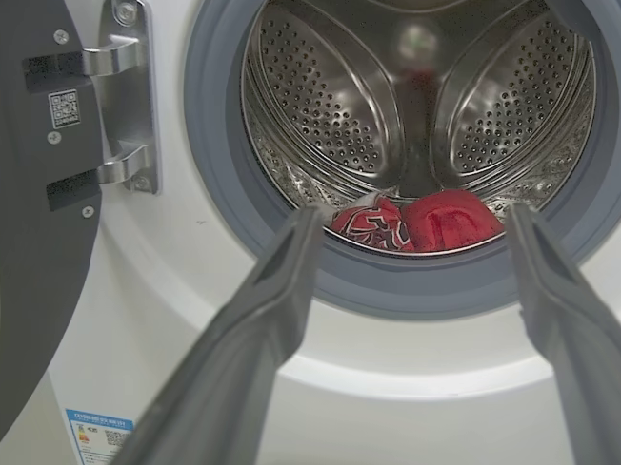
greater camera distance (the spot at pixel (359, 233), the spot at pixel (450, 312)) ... spot at pixel (359, 233)
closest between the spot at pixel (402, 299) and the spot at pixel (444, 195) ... spot at pixel (402, 299)
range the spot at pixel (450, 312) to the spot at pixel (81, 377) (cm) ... 35.4
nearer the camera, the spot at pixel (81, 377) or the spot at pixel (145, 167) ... spot at pixel (145, 167)
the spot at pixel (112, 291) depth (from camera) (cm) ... 44.3
